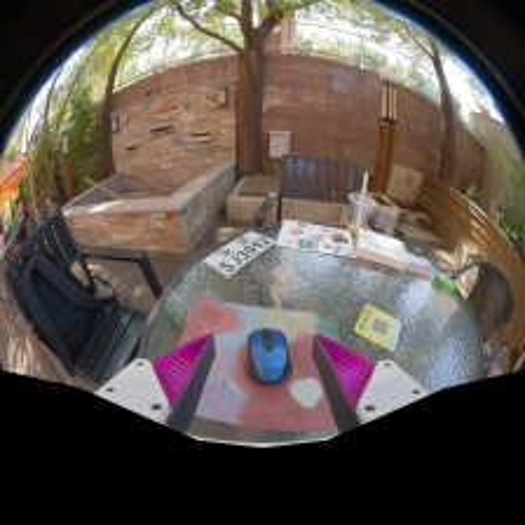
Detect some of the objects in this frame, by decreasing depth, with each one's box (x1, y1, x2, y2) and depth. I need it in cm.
- black chair: [253, 152, 361, 227]; 111.9 cm
- sticker sheet: [277, 220, 356, 258]; 56.1 cm
- plastic cup: [349, 192, 377, 230]; 56.0 cm
- white box: [356, 227, 408, 272]; 48.0 cm
- white license plate: [204, 232, 274, 279]; 47.6 cm
- yellow QR code card: [354, 305, 401, 352]; 32.6 cm
- blue computer mouse: [246, 328, 293, 384]; 26.2 cm
- colorful mouse pad: [178, 300, 340, 431]; 22.1 cm

